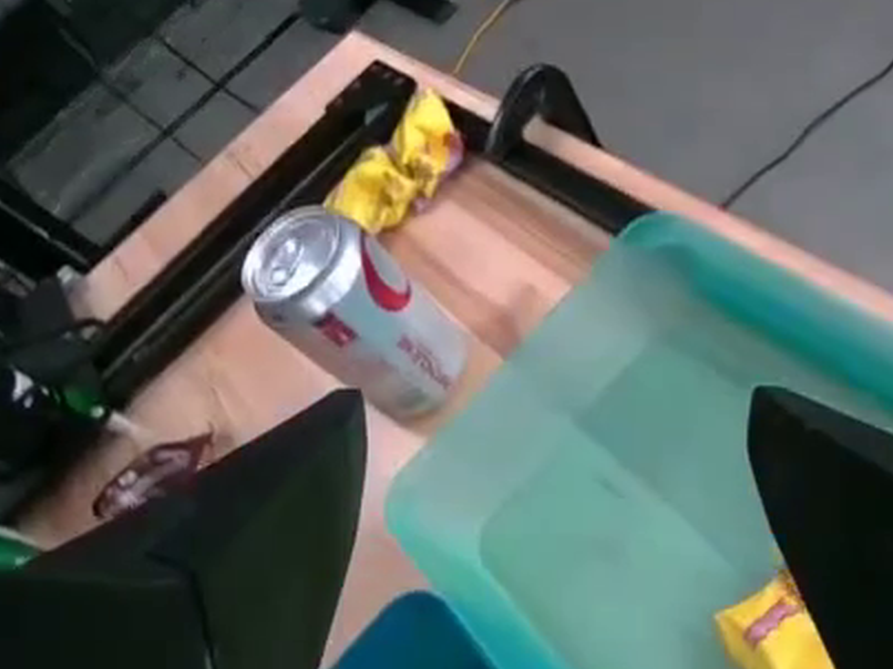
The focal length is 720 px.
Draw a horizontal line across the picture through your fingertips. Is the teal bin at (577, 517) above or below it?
below

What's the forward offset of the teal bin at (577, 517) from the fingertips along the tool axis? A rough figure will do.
18 centimeters

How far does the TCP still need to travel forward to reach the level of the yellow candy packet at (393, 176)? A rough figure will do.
41 centimeters

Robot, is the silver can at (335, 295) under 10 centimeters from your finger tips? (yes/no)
no

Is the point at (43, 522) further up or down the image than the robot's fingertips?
down

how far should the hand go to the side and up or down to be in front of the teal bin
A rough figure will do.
3 centimeters to the right, then 16 centimeters down

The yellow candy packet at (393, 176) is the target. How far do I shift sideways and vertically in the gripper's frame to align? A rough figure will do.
9 centimeters to the left, then 4 centimeters down

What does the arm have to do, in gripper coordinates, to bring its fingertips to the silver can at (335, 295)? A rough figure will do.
8 centimeters to the left, then 6 centimeters down, then 21 centimeters forward

